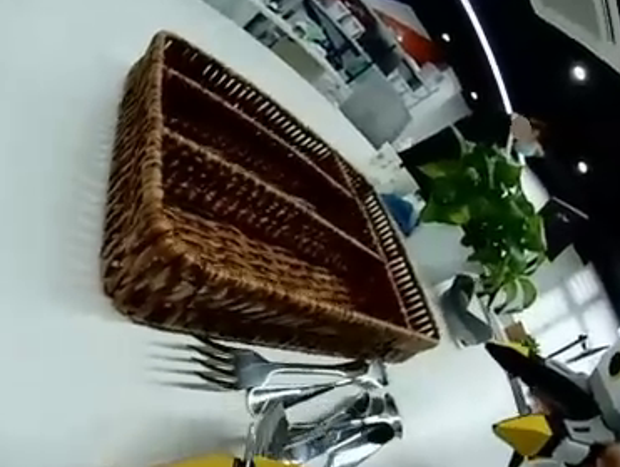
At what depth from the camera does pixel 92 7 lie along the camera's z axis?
285 millimetres

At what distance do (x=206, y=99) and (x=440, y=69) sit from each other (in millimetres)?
5402

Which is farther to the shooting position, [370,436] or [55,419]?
[370,436]

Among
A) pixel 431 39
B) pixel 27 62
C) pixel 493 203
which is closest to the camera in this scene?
pixel 27 62

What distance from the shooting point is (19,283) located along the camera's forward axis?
103 mm

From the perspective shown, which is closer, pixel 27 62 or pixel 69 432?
pixel 69 432

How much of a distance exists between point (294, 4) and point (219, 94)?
3.95 metres

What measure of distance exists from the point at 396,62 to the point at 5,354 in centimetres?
375.7

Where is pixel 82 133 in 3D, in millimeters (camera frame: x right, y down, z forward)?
(-137, -68, 181)

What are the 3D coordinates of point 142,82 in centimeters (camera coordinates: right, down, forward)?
(-10.5, -10.5, 20.1)

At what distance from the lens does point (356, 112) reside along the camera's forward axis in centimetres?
203.1

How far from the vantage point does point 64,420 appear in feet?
0.29

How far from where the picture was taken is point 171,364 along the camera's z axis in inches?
5.69

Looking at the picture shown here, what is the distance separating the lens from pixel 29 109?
152 mm

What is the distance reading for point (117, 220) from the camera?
148 mm

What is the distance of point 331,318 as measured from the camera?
0.20 m

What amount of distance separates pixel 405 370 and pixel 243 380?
0.859 feet

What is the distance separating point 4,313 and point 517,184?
817 millimetres

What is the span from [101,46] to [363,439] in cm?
40.5

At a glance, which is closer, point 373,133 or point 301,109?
point 301,109

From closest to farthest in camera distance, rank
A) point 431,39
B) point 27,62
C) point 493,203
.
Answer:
1. point 27,62
2. point 493,203
3. point 431,39

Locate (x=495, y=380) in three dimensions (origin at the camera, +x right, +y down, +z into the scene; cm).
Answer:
(66.8, 47.0, 102.8)

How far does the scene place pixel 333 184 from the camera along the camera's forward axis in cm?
36.0
